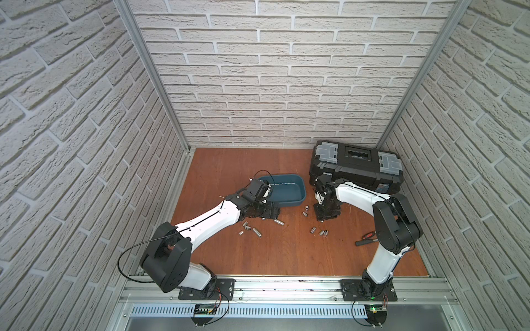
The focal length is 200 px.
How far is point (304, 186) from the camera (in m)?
0.985
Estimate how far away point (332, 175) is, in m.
0.936
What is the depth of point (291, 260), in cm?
82.9
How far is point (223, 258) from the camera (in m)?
0.831
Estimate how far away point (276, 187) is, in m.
1.055
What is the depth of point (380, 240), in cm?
53.1
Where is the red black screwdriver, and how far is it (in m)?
(368, 238), 0.876 m
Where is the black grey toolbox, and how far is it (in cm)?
(374, 167), 91.2 cm
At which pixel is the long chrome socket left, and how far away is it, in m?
(256, 231), 0.895 m
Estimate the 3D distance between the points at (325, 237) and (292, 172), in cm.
38.5
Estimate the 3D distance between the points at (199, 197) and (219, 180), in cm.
13.2
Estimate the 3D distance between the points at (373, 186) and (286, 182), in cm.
41.7
